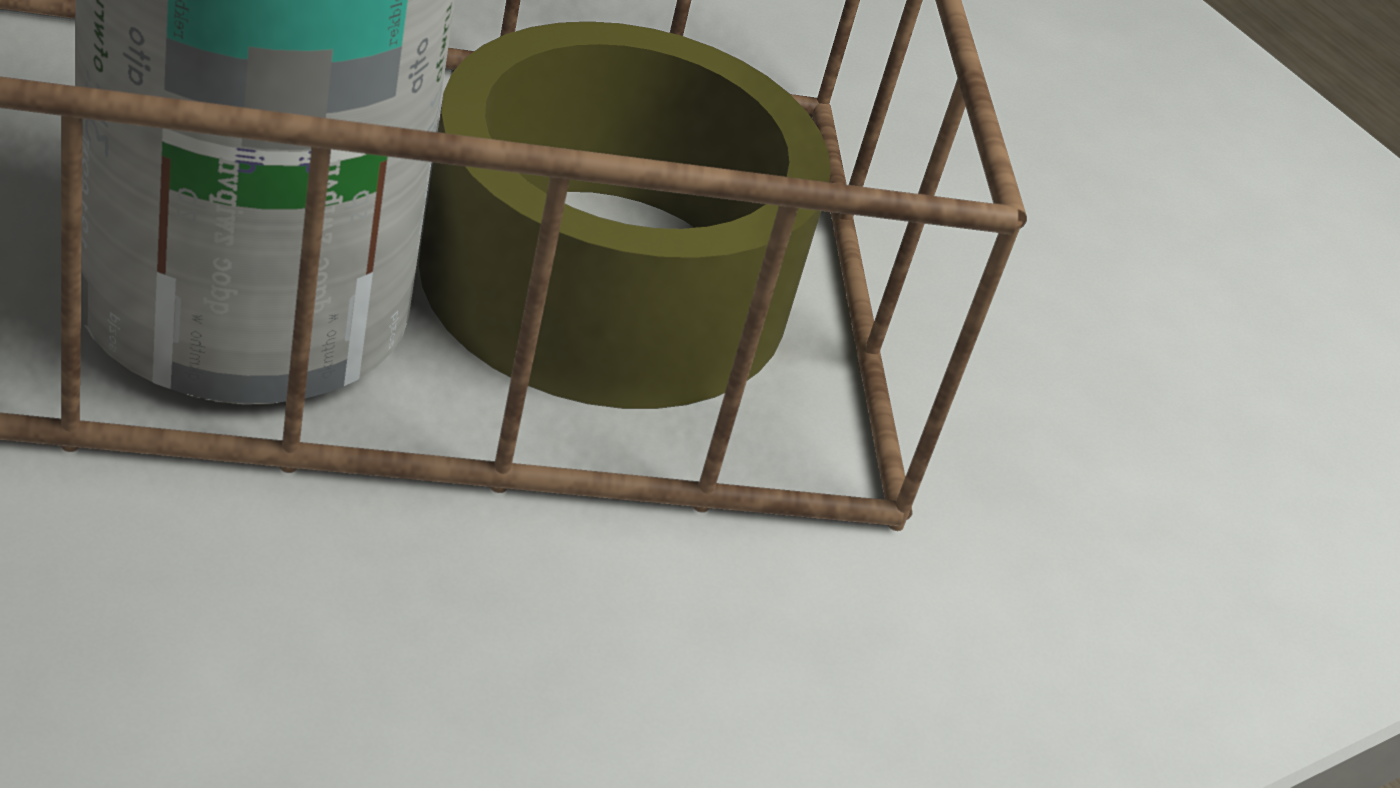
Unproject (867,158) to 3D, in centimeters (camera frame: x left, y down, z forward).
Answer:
(-4.5, -6.3, 55.4)

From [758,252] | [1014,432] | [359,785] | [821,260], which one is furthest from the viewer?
[821,260]

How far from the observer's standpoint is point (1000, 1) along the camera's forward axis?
69.1 centimetres

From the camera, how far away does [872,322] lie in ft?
1.761

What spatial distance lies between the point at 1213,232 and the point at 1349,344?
5.4cm

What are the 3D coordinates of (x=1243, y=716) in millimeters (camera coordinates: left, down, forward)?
(-124, 73, 468)

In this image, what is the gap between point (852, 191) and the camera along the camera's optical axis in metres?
0.422

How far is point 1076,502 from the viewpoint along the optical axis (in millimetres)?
511

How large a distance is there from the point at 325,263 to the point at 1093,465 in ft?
0.662

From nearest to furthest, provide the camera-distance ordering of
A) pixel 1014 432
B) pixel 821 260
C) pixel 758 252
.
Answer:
pixel 758 252, pixel 1014 432, pixel 821 260

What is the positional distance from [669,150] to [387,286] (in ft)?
0.368

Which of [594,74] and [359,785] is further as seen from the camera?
[594,74]

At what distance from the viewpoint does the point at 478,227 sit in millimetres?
484

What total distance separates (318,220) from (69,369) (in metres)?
0.068

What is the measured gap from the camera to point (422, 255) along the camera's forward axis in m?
0.520

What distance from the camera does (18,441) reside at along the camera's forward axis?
45.3cm

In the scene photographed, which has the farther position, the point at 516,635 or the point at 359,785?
the point at 516,635

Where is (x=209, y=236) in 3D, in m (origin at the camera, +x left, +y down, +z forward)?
(0.104, -0.033, 0.436)

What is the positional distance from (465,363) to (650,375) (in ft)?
0.151

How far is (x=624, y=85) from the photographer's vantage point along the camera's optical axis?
0.541 metres

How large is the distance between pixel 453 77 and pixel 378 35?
0.305 ft

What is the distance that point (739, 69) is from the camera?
0.536 meters

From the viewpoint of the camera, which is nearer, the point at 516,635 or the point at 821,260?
the point at 516,635
